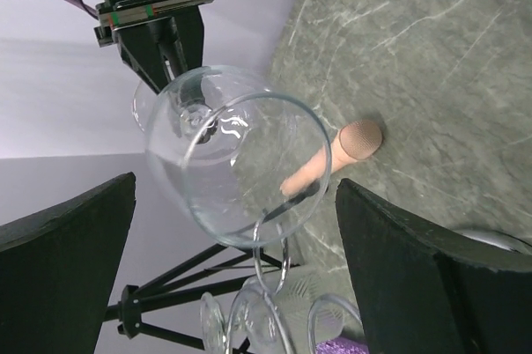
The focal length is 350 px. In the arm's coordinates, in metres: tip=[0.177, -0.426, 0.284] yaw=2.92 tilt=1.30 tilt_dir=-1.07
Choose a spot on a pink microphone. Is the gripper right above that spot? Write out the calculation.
Pink microphone: at (357, 142)
Where the gripper would land: (235, 185)
Offset right in the picture ≈ -0.182 m, ignoring height (the point only appears right of the landing spot because of the viewpoint)
Offset up in the picture ≈ 0.004 m
Picture right, in the arm's axes = (cos(yaw), sin(yaw)) = (cos(2.92), sin(2.92)) = (-0.976, 0.220)
Picture up, in the arm's axes = (-sin(yaw), cos(yaw)) = (-0.220, -0.976)
Move = offset right × picture right + offset up × picture up = -0.182 × (-0.976, 0.220) + 0.004 × (-0.220, -0.976) = (0.177, -0.044) m
Goal = tip + move = (0.177, -0.426) + (0.177, -0.044) = (0.354, -0.470) m
Distance to move = √(0.177² + (-0.044)²) = 0.182 m
Lined up (within 0.02 m)? 0.182 ≥ 0.02, so no
